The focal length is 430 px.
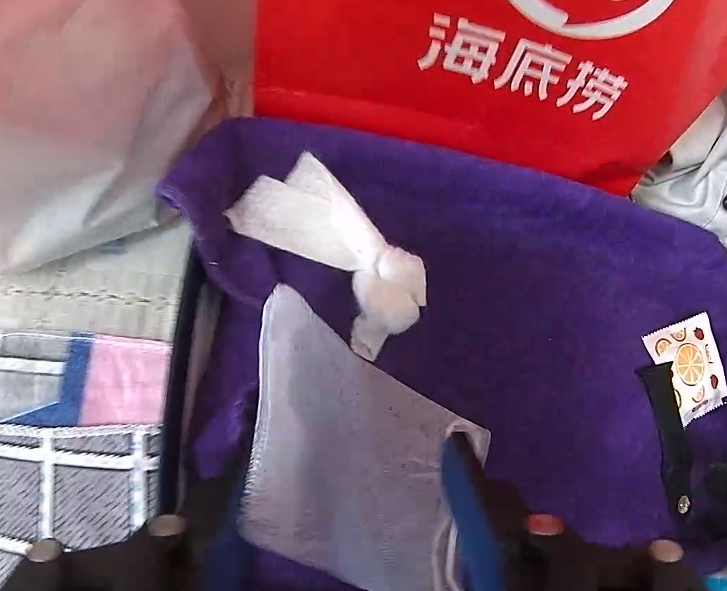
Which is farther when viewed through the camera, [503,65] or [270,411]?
[503,65]

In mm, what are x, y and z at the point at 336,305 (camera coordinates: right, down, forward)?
(-11, 4, 178)

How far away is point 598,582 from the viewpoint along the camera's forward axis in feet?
0.194

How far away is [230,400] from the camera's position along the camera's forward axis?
137mm

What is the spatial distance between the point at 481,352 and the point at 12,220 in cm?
19.9

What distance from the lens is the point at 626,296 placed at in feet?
0.732

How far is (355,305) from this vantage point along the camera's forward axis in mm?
179

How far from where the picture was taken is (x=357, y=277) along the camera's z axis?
176mm

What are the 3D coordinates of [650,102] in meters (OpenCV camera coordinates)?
(0.139, -0.098, 0.161)

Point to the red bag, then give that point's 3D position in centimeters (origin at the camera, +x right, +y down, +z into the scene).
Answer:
(467, 7), at (3.9, -10.8, 13.2)

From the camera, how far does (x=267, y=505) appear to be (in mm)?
116

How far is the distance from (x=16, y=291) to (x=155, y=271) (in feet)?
0.233

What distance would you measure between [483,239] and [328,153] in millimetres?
87

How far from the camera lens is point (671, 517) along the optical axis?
167mm

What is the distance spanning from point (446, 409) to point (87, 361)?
0.148 meters

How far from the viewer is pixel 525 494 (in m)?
0.158

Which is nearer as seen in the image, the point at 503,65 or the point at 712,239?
the point at 503,65

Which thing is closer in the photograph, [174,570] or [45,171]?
[174,570]

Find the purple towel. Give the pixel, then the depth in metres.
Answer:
(537, 337), 0.195 metres
